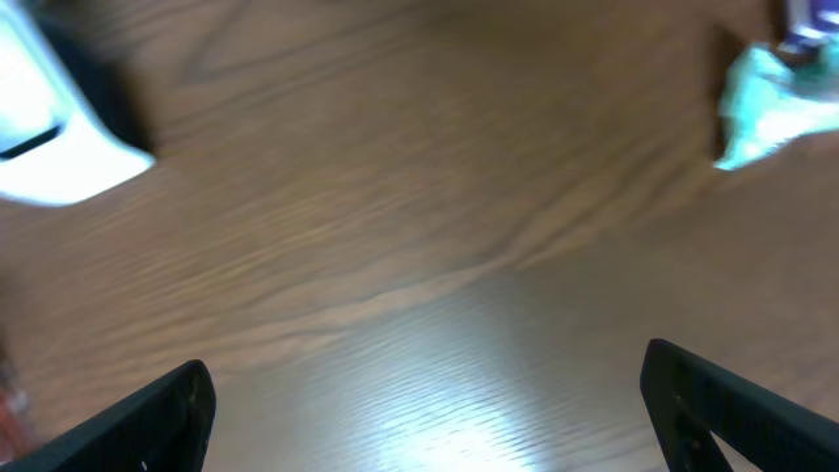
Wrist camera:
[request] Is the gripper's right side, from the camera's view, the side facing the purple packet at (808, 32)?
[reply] yes
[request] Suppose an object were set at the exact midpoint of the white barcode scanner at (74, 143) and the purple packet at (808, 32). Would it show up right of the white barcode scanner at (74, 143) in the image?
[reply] yes
